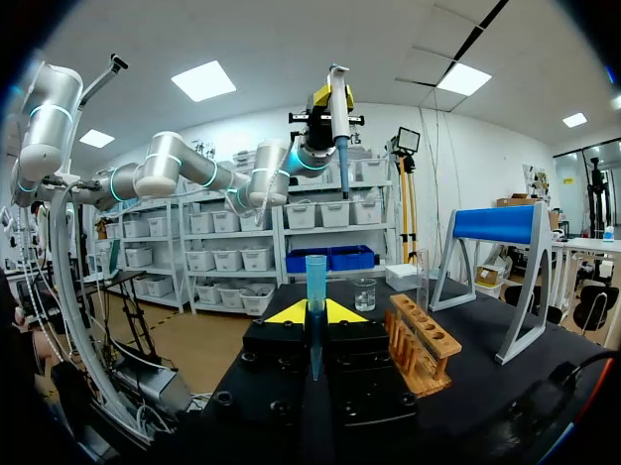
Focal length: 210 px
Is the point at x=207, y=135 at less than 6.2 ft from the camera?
no
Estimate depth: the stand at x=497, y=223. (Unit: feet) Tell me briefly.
It's roughly 1.0 ft from the lens.
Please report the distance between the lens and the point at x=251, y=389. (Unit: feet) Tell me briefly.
Maybe 0.2 ft.
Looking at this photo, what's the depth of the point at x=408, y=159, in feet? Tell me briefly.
I'd say 6.3 ft.
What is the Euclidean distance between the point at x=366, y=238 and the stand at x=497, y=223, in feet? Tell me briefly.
I'd say 7.3 ft.
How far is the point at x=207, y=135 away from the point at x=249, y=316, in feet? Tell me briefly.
Around 8.3 ft, point to point.
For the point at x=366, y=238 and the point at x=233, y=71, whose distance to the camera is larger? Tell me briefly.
I'd go with the point at x=366, y=238.
